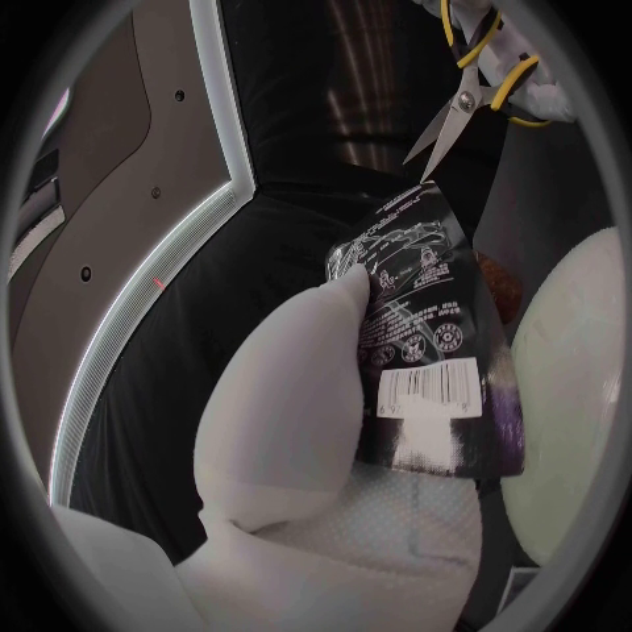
**Question:** Of the two, the spot at (203,211) and the spot at (235,342), which one is farther back?
**Answer:** spot at (203,211)

**Question:** Which is farther out, the spot at (378,165) or the spot at (194,393)?
**Answer:** spot at (378,165)

**Question:** Tell me: the spot at (200,308) or the spot at (350,163), which is nearer the camera?
**Answer:** spot at (200,308)

**Question:** From this vantage point, how far off is the spot at (399,140)? [m]
**Answer:** 0.766

**Question:** distance from the spot at (378,165) to the spot at (200,308)? [m]
**Answer:** 1.244

